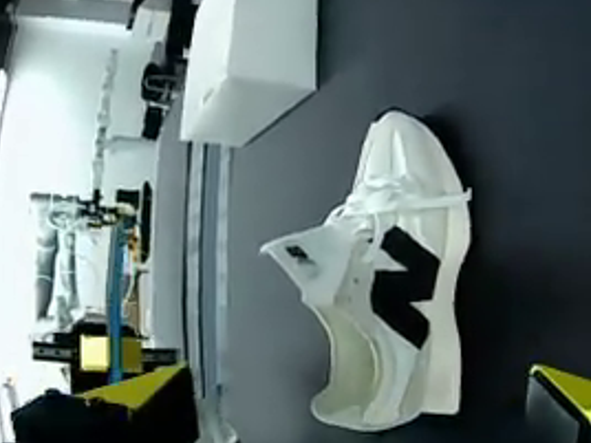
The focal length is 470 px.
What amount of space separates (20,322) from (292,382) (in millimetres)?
4668

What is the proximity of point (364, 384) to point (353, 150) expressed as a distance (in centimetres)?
29.8

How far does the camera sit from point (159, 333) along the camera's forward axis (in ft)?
7.944

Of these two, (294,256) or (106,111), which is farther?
(106,111)

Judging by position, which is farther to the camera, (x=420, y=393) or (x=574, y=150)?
(x=420, y=393)

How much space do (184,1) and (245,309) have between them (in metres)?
3.317

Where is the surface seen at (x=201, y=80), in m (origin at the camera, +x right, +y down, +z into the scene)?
(-0.176, -0.254, 0.806)

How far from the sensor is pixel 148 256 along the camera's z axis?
4.042 m

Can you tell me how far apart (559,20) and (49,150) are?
16.501 feet

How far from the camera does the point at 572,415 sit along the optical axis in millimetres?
76

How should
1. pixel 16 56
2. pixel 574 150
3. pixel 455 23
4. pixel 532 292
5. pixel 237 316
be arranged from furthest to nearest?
pixel 16 56 > pixel 237 316 > pixel 455 23 > pixel 532 292 > pixel 574 150

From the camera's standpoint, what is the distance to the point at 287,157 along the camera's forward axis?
773 mm

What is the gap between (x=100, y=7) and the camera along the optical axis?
14.864ft

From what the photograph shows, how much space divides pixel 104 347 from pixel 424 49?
0.404m

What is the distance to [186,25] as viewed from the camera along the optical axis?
349.6 cm

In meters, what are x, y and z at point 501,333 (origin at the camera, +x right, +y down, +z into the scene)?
(0.163, 0.092, 0.338)

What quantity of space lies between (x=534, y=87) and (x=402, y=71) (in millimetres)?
187

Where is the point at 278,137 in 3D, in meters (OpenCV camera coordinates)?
(-0.031, -0.147, 0.809)

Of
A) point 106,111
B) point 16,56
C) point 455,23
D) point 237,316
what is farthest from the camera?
point 16,56

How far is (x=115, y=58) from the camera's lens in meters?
3.987

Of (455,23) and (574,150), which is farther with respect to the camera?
(455,23)

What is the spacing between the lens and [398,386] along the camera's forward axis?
356 mm

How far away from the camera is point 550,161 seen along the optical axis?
0.982ft
